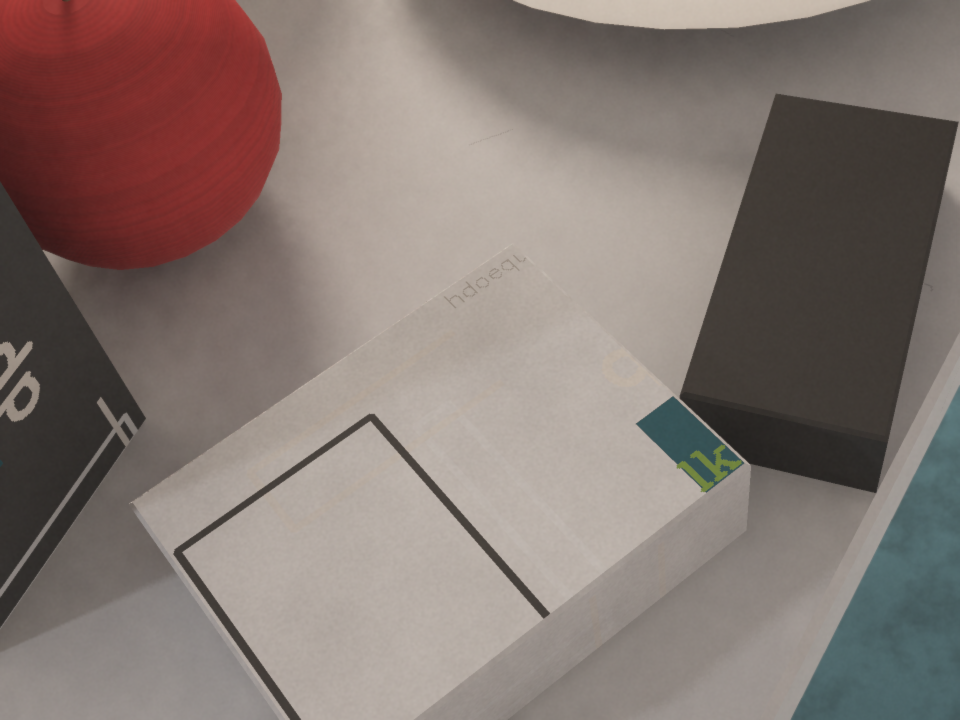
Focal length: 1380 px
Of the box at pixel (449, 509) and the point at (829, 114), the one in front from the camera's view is the box at pixel (449, 509).
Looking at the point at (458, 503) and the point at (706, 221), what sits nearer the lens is the point at (458, 503).
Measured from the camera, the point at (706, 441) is 249 millimeters away.
